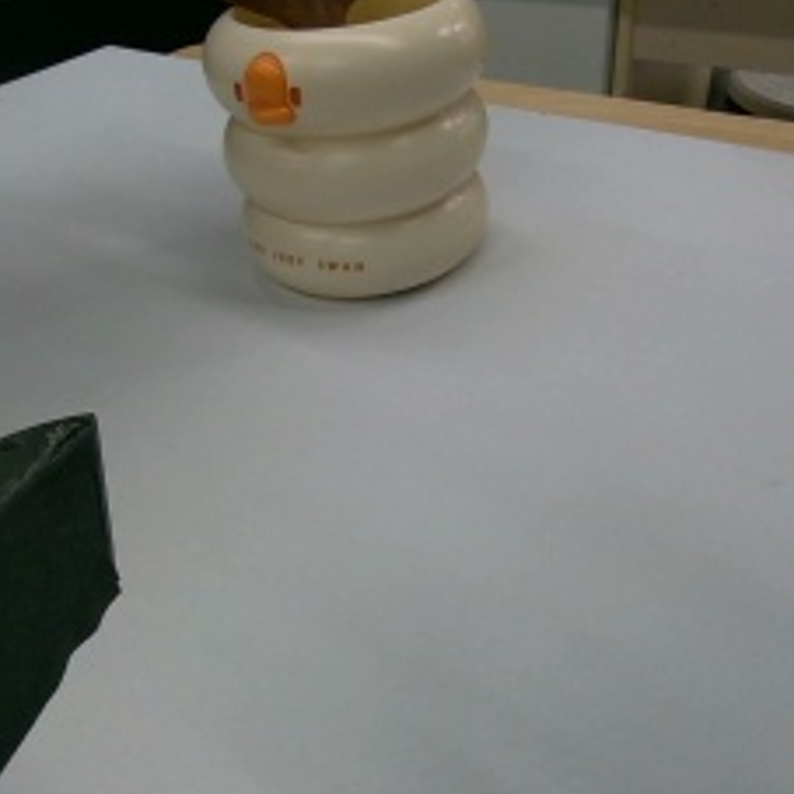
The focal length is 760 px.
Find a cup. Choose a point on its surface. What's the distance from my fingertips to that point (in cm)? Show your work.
Where the fingertips would meet: at (450, 438), depth ≈ 11.2 cm
Cup: at (358, 148), depth ≈ 25.8 cm
Forward = object depth - fingertip depth = 25.8 - 11.2 = 14.6 cm
Right of the fingertips ≈ -2.0 cm
Down from the fingertips ≈ -9.0 cm
Total distance = √(forward² + right² + down²) = √(14.6² + (-2.0)² + (-9.0)²) = 17.3 cm
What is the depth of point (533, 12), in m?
1.44
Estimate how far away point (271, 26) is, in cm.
27.3
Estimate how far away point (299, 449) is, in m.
0.24
